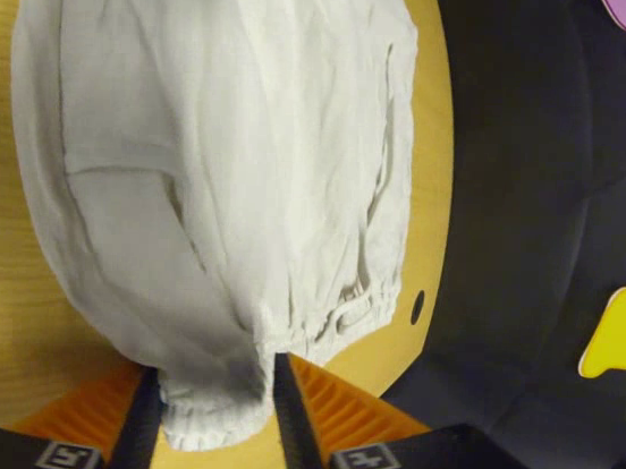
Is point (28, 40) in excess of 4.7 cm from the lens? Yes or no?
yes
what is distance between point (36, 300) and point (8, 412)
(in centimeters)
about 5.9 cm
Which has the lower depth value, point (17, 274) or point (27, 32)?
point (27, 32)
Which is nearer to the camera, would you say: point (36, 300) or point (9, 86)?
point (9, 86)
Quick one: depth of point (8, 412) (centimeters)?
about 8.6 cm
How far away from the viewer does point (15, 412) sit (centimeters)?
about 8.9 cm
